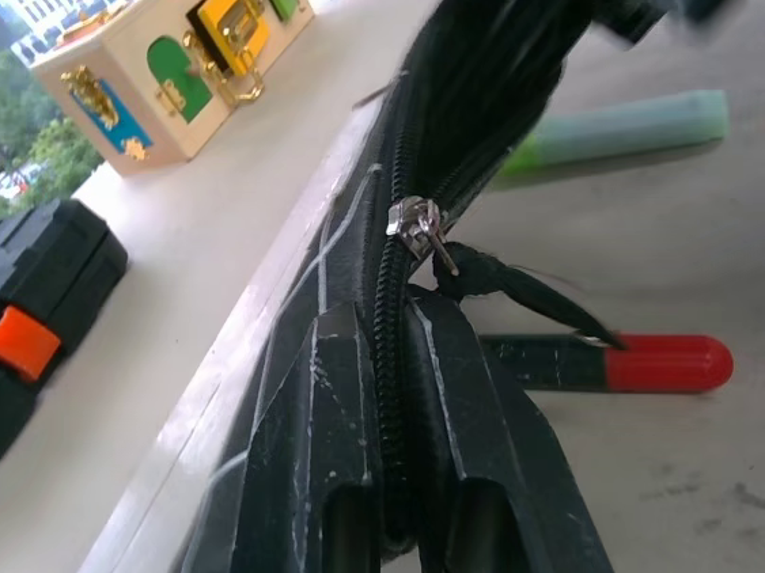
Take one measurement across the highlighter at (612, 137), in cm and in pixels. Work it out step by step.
True size: about 2.2 cm
Edges: (607, 106), (616, 156)
Size in pixels = sqrt((616 - 607)^2 + (156 - 106)^2) = 51 px
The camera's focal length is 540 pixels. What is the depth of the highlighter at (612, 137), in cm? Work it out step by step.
Depth = focal length * true size / size in pixels = 540 * 2.2 / 51 = 23.3 cm
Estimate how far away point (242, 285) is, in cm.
29.6
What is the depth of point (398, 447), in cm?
7.1
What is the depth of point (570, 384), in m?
0.165
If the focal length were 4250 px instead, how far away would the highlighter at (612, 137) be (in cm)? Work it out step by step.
Depth = focal length * true size / size in pixels = 4250 * 2.2 / 51 = 183.3 cm
